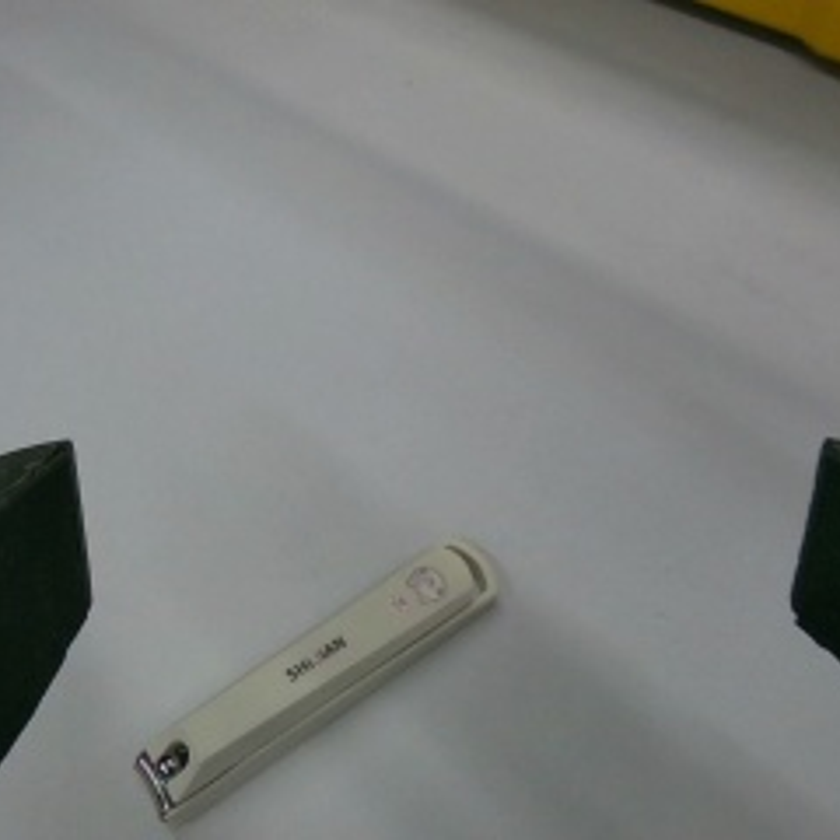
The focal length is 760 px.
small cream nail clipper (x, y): (330,680)
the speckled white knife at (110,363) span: no speckled white knife visible
